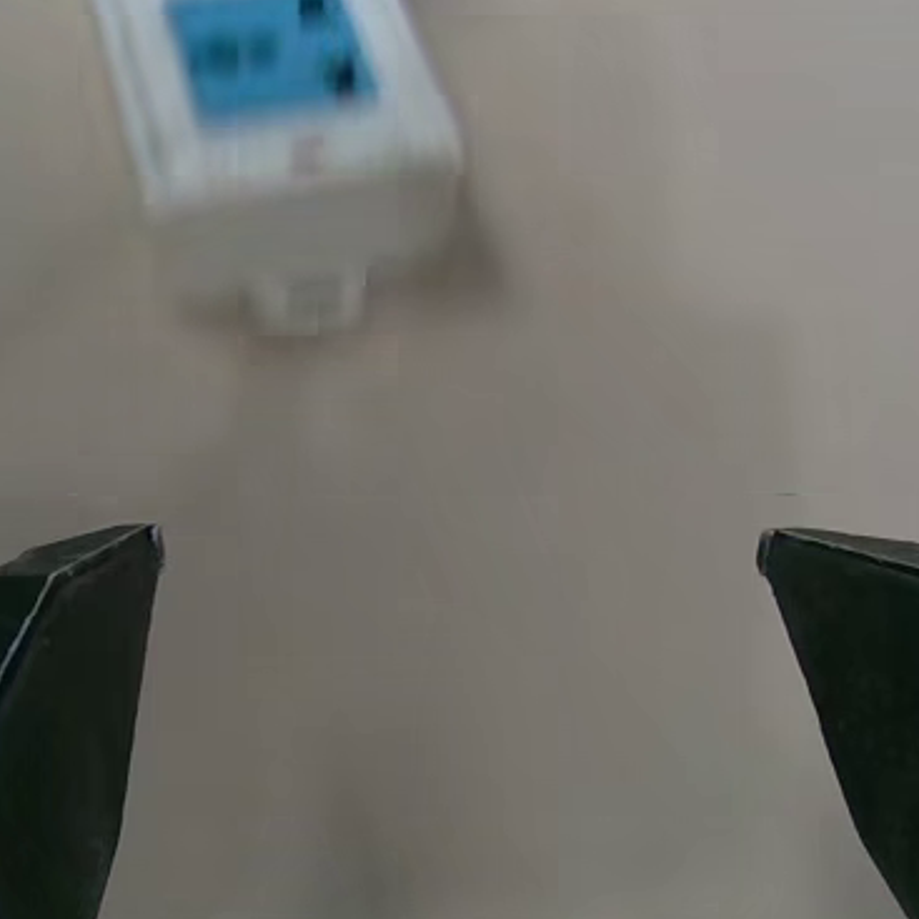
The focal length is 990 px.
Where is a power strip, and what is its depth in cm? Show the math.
Pixel: (289, 118)
Endpoints: (124, 109), (416, 37)
Apparent span = sqrt((416 - 124)^2 + (109 - 37)^2) = 301 px
True span: about 5.5 cm
Distance from the camera = focal length * true span / apparent span = 990 * 5.5 / 301 = 18.1 cm
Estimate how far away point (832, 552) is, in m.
0.09
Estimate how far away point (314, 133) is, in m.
0.17
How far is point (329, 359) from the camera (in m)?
0.18
